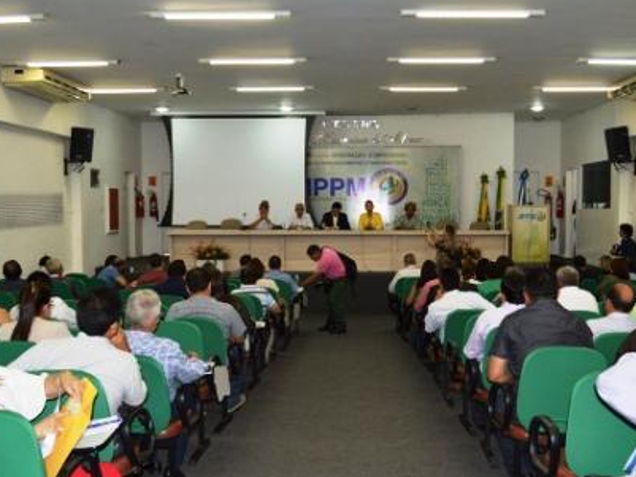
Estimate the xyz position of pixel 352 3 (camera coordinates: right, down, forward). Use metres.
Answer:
(0.35, -2.34, 8.64)

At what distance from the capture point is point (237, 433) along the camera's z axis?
6.12m

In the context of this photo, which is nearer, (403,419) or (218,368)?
(218,368)

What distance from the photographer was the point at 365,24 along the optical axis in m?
9.62

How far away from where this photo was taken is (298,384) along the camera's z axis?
7877 mm

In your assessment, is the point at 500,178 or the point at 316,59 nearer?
the point at 316,59

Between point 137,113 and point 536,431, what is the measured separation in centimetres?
1639

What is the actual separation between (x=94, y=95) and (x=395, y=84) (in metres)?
5.62

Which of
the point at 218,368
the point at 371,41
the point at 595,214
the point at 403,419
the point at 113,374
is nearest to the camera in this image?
the point at 113,374

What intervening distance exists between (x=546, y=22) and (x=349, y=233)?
6497 mm

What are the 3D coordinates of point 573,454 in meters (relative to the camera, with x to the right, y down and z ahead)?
(1.01, 0.85, 3.40)

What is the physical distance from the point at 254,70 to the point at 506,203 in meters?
7.68

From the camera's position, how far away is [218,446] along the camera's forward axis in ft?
19.0

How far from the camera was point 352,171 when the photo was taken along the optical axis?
743 inches

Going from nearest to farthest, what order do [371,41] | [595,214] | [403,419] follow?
[403,419] → [371,41] → [595,214]

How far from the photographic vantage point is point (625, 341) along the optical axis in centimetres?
439

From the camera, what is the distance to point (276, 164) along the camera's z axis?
1826cm

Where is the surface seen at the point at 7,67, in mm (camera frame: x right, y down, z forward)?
(-4487, -2472, 12547)

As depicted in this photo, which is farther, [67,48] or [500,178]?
[500,178]

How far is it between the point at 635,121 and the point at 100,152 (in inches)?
409

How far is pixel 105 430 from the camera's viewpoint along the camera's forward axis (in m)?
3.28

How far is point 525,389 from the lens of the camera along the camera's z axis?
167 inches

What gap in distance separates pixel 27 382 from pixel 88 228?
1416 centimetres
